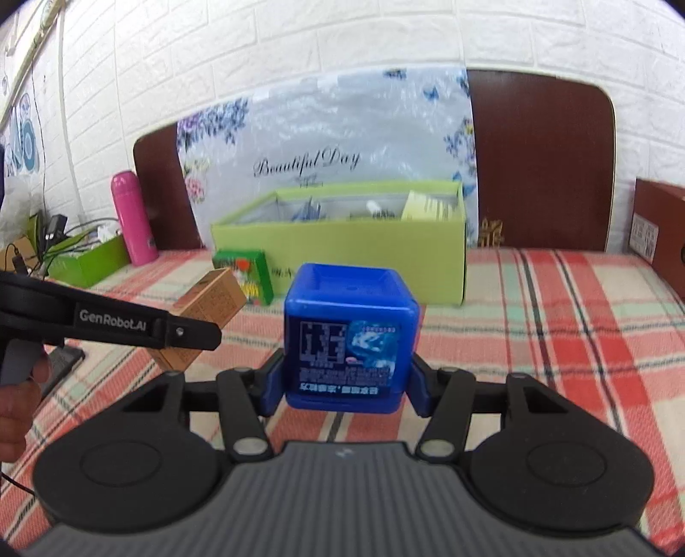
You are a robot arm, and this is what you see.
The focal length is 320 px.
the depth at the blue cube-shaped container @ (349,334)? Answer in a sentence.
The camera is 108 mm from the blue cube-shaped container @ (349,334).

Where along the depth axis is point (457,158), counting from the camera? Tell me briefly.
Depth: 373 mm.

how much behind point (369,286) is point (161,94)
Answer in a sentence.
Depth difference is 353 mm.

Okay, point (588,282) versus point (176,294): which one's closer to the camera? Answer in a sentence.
I'd say point (588,282).

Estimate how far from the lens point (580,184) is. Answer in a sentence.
I'd estimate 328 mm.

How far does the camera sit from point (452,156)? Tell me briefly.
Somewhere near 374 mm.

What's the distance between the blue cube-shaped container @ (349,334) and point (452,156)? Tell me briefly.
348 mm or so.

